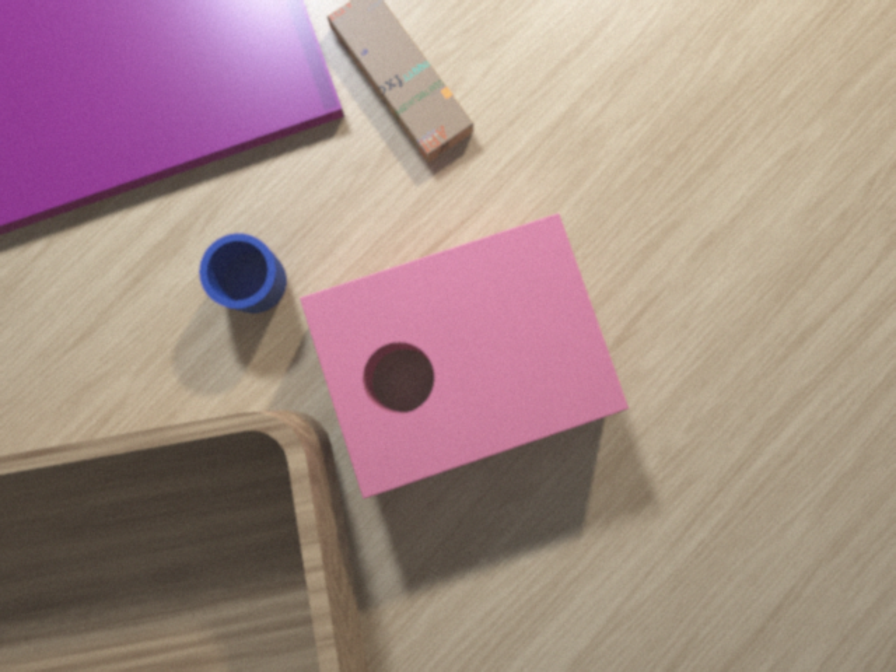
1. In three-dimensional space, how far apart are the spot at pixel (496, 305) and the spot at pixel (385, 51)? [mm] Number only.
167
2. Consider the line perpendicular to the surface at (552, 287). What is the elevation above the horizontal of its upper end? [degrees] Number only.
90
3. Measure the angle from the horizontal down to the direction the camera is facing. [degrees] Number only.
84
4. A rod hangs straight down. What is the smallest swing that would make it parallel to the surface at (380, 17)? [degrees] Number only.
90
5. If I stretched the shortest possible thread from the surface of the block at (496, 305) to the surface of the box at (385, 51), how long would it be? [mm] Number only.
62
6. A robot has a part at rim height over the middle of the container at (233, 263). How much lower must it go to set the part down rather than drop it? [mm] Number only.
26
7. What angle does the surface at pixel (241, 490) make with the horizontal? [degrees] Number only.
0
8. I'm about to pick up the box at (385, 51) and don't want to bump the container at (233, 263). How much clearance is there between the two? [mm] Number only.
102
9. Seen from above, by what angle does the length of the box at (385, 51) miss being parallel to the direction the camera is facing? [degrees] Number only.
39
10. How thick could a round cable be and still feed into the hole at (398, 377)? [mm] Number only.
36
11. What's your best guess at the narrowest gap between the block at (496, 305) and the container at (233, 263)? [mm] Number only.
19
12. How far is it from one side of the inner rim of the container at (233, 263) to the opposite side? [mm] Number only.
32
